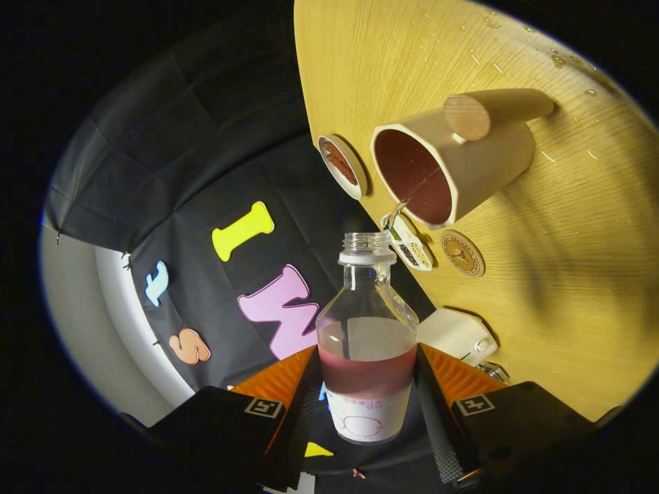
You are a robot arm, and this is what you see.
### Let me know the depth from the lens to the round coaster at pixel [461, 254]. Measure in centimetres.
31.8

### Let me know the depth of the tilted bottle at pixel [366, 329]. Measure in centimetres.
10.7

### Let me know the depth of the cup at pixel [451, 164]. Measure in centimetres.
8.4

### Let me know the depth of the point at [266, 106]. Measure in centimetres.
74.6

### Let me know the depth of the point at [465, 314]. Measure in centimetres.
40.1

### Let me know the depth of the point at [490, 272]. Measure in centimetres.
27.3

